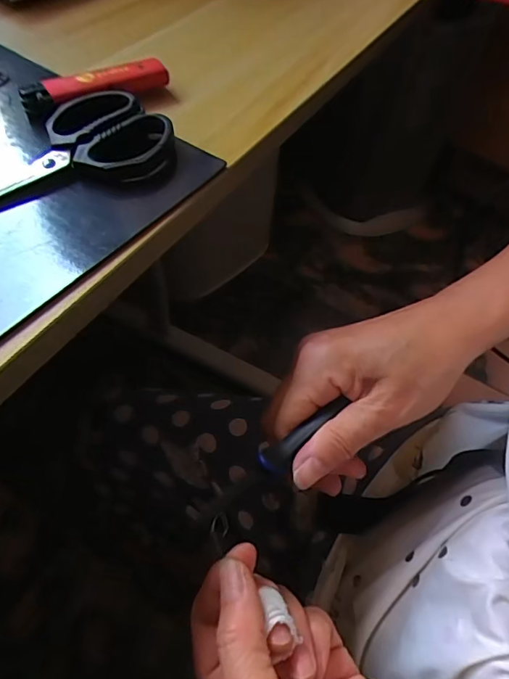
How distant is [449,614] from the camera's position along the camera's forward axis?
0.801 ft

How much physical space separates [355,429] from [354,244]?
1.261 metres

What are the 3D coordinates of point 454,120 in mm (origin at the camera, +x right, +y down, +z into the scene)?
(498, -545, 1155)

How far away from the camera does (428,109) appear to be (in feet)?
3.625

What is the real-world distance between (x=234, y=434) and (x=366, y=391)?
9.39 inches

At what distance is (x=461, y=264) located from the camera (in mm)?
1434

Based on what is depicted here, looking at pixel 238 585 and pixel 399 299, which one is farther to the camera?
pixel 399 299

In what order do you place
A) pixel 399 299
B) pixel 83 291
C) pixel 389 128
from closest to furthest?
pixel 83 291 → pixel 389 128 → pixel 399 299

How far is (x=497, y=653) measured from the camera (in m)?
0.218

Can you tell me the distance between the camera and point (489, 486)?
0.274m

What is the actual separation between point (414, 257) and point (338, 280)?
0.266 meters

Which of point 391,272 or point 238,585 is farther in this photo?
point 391,272

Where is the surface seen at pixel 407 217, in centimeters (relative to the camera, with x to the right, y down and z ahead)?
(48.5, -38.6, 147.7)

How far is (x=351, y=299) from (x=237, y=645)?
1.186 metres

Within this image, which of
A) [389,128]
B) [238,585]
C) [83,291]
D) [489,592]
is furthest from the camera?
[389,128]

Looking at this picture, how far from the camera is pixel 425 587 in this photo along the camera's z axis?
26.3 centimetres

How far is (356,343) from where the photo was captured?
239mm

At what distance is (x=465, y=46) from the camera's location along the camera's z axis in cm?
94.2

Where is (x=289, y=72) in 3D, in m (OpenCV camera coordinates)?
(0.022, -0.167, 0.292)

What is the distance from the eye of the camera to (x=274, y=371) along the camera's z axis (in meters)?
1.122

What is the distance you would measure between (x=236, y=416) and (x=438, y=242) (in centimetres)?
123.1

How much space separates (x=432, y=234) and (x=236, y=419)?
124.9 centimetres
